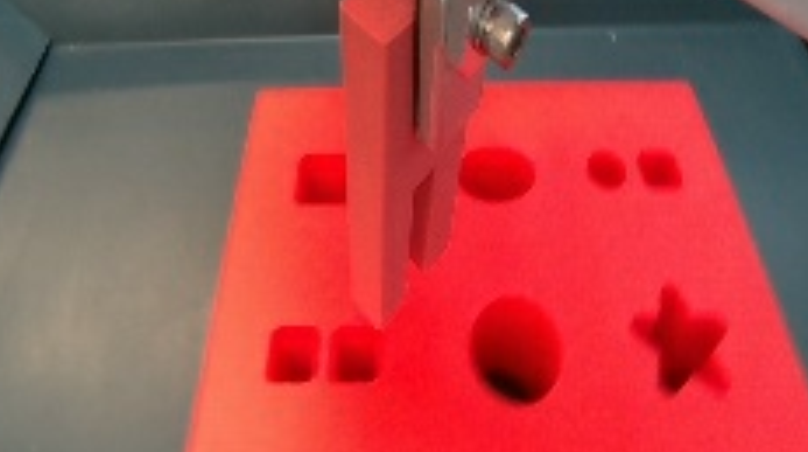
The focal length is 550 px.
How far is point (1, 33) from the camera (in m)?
0.367
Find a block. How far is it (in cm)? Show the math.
Position in the image: (596, 418)
Edge pixels: (204, 366), (799, 366)
Size in pixels = 799 - 204 = 595 px
Physical size ≈ 22.9 cm
Distance from the camera = focal length * physical size / size in pixels = 550 * 22.9 / 595 = 21.2 cm
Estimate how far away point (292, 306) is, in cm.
22.6
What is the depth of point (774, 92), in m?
0.354
